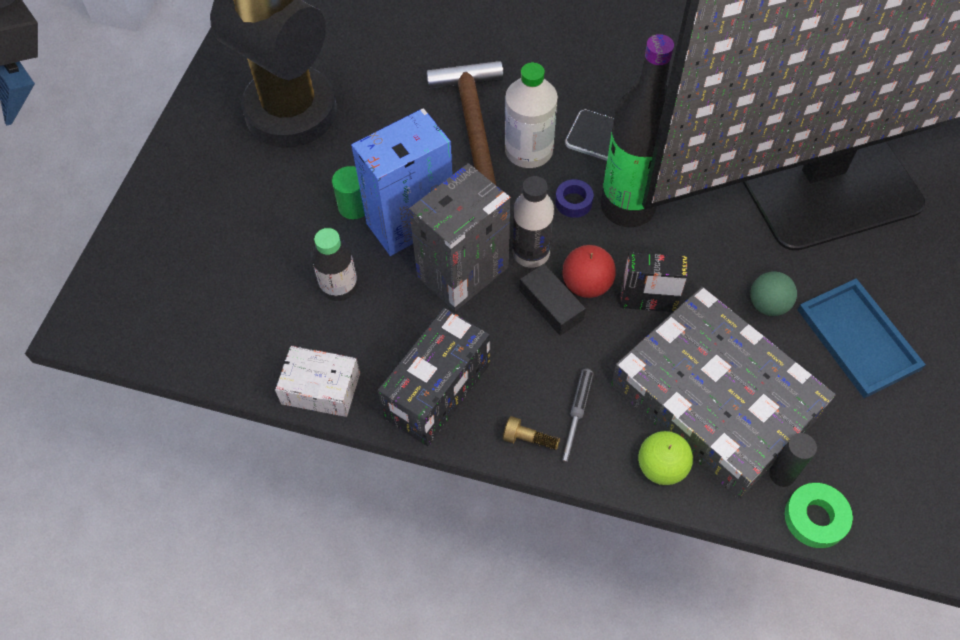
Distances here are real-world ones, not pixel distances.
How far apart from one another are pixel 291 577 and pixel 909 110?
130.1cm

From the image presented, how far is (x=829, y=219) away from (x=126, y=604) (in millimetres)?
1386

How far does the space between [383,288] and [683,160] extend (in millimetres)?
416

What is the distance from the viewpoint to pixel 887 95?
122.3 centimetres

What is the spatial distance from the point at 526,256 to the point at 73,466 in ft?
3.76

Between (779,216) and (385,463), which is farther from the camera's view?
(385,463)

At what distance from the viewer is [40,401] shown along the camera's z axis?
2.03 m

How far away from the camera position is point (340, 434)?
120.4 cm

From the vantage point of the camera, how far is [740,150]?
122.2cm

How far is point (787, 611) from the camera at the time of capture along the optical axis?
5.912ft

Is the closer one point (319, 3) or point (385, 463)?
point (319, 3)

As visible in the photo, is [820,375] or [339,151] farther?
[339,151]

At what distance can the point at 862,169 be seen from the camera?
1.38m

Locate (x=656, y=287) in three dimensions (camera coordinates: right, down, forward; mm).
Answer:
(219, -40, 1233)

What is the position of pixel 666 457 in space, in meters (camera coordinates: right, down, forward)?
(0.211, 0.156, 1.125)

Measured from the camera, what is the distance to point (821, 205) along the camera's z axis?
53.14 inches

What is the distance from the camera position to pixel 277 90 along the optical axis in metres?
1.36
